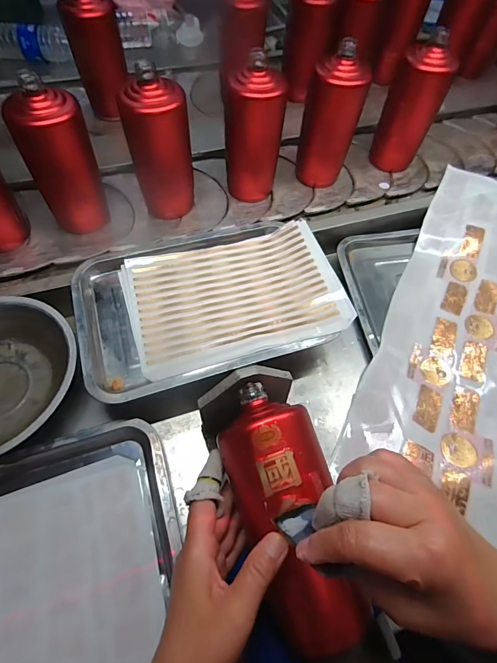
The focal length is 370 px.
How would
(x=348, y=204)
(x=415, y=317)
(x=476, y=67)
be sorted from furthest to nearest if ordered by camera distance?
(x=476, y=67) > (x=348, y=204) > (x=415, y=317)

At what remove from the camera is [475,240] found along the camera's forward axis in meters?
0.578

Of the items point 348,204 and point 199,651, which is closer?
point 199,651

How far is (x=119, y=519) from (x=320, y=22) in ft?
2.687

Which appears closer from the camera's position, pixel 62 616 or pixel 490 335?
pixel 62 616

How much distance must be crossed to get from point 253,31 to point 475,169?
0.465 metres

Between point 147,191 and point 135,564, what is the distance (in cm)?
47.1

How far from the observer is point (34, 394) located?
43.3 centimetres

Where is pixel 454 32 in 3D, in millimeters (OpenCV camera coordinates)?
(419, -609, 746)

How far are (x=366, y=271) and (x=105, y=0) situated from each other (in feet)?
1.915

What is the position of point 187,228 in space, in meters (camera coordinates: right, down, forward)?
(-0.095, -0.158, 0.564)

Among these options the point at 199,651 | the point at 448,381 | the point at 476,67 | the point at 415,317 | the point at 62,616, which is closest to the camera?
the point at 199,651

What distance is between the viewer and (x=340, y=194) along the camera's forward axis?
0.618 m

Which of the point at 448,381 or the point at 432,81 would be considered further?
the point at 432,81

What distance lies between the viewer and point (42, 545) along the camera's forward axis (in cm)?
36.5

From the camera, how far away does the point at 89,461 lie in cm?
40.2

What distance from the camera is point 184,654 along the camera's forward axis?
23.1cm

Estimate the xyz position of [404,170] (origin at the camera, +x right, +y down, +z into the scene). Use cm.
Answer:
(28.4, -29.2, 66.7)

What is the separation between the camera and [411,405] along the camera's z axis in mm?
446

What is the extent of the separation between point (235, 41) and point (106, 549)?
0.776 meters

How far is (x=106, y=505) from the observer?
38.3cm

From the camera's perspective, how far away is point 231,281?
481 millimetres

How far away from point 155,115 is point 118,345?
0.286 meters
